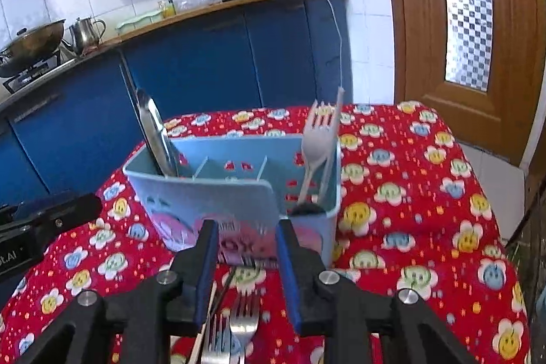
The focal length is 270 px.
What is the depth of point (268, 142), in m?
0.237
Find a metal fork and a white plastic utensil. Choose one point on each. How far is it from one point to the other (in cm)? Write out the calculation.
Metal fork: pixel (216, 352), depth ≈ 17.7 cm
White plastic utensil: pixel (318, 135), depth ≈ 21.5 cm
Gap in the image plane ≈ 19.6 cm
Depth gap = 21.5 - 17.7 = 3.8 cm
Straight-line distance = sqrt(gap in the image plane^2 + depth gap^2) = sqrt(19.6^2 + 3.8^2) = 20.0 cm
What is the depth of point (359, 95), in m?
1.554
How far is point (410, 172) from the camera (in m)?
0.294
